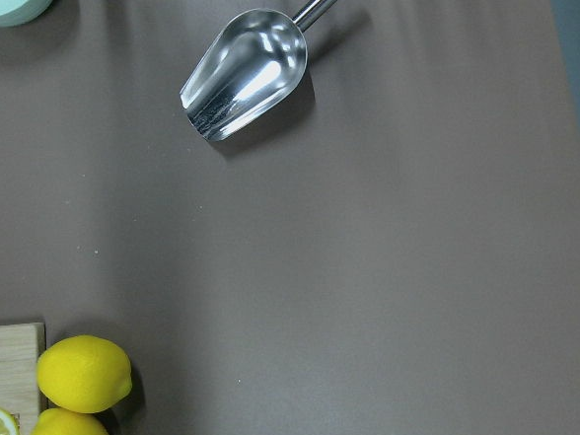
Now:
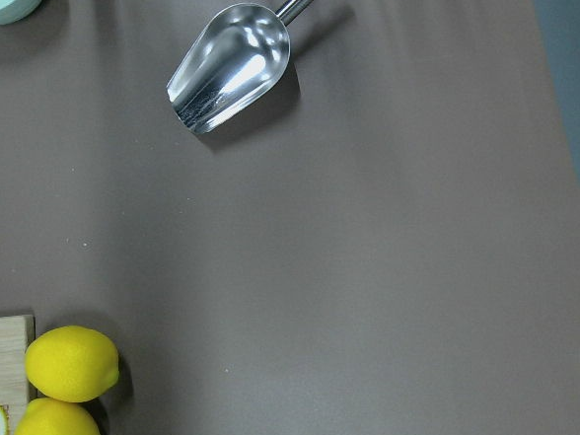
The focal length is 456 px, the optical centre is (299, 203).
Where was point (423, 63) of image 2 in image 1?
[440, 71]
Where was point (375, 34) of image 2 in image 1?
[391, 40]
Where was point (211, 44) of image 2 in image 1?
[226, 50]
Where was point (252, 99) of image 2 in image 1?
[267, 106]
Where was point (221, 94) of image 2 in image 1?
[235, 101]
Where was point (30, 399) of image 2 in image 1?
[41, 410]
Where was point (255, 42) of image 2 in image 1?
[271, 48]
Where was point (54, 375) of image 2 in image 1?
[67, 386]
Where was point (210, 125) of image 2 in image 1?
[224, 133]
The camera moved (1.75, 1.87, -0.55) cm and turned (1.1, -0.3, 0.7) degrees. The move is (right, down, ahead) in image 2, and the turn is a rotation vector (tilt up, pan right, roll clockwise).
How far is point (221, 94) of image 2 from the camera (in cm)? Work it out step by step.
Same point in image 1: (235, 101)
Lens distortion: small
Corrected for the turn = (235, 101) rotated by (-1.1, 0.3, -0.7) degrees = (237, 111)
Parallax in y = 111 − 94 = 17 px
Pixels from centre = 111 − 203 = -92 px
Depth = (focal length × move down − pixels from centre × move ahead) ÷ parallax = (456 × 1.87 − (-92) × (-0.55)) ÷ 17 = (852.72 − 50.6) ÷ 17 = 802.12 ÷ 17 = 47.2 cm
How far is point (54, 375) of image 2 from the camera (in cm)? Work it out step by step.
Same point in image 1: (67, 386)
Lens distortion: small
Corrected for the turn = (67, 386) rotated by (-1.1, 0.3, -0.7) degrees = (70, 399)
Parallax in y = 399 − 375 = 24 px
Pixels from centre = 399 − 203 = 196 px
Depth = (focal length × move down − pixels from centre × move ahead) ÷ parallax = (456 × 1.87 − 196 × (-0.55)) ÷ 24 = (852.72 − (-107.8)) ÷ 24 = 960.52 ÷ 24 = 40.0 cm
